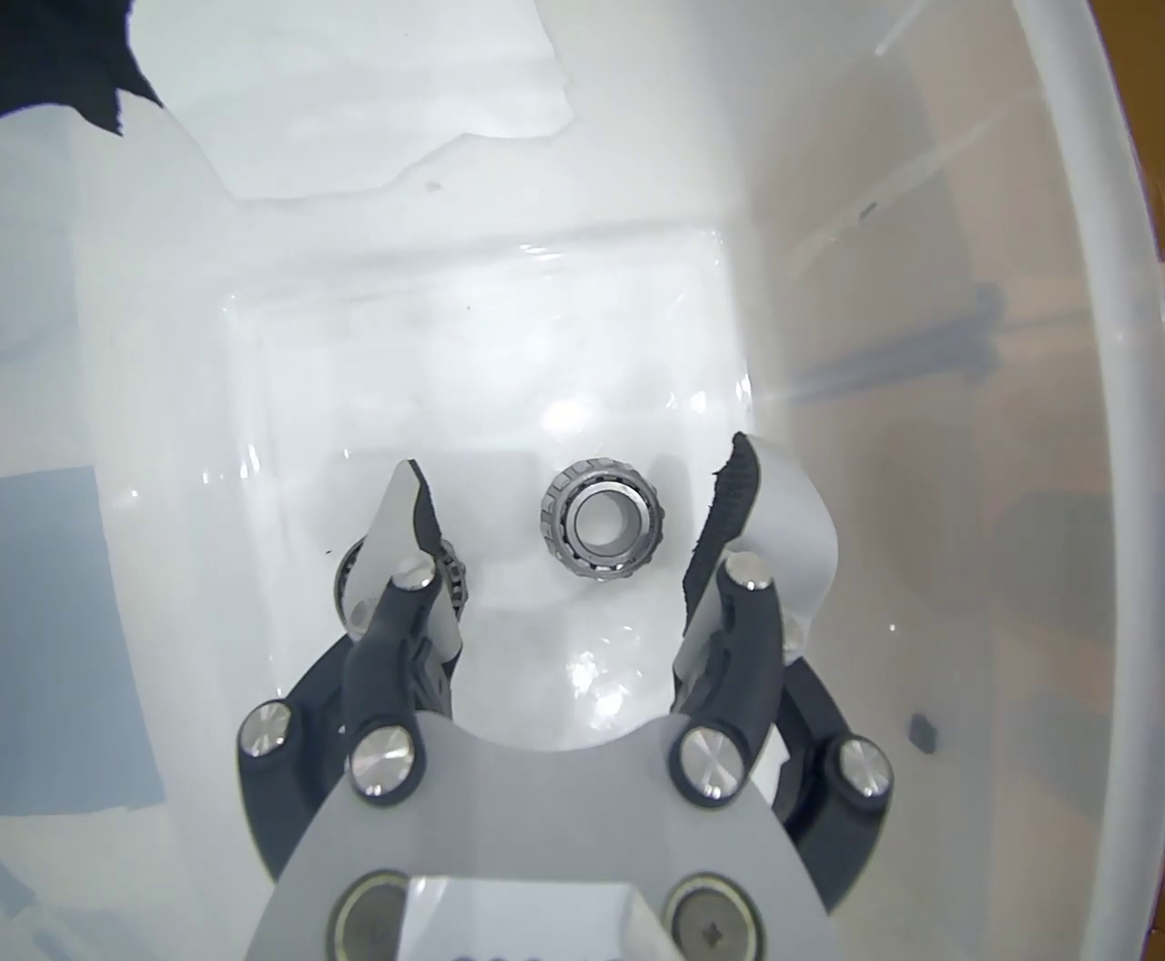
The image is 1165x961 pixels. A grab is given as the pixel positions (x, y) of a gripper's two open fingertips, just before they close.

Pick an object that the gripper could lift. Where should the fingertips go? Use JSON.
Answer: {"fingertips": [[579, 622], [621, 410]]}

